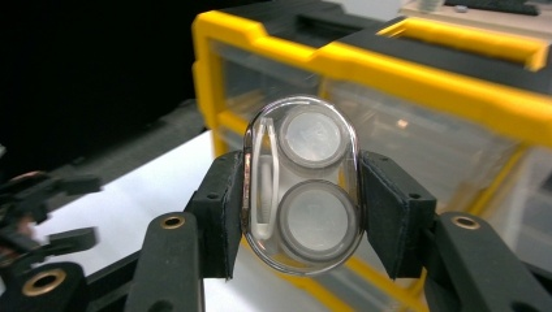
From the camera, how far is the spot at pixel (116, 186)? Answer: roughly 50.7 centimeters
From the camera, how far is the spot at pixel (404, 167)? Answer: roughly 19.4 centimeters
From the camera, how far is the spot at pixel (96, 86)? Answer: roughly 127.6 centimeters
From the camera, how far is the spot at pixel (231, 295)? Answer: roughly 36.4 centimeters
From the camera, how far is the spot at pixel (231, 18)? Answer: roughly 23.5 centimeters
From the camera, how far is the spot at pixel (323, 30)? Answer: roughly 24.1 centimeters
